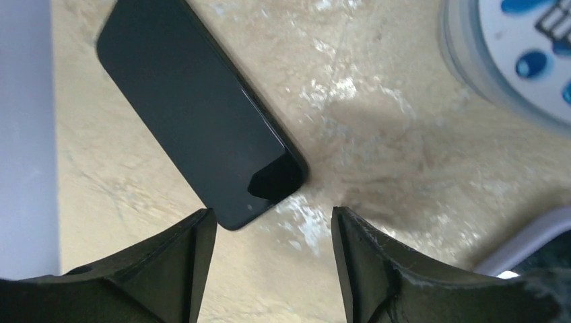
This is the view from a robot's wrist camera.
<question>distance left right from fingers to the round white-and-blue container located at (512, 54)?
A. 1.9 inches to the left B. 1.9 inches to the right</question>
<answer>B</answer>
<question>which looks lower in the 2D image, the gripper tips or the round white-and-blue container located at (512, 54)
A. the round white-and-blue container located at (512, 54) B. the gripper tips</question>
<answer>B</answer>
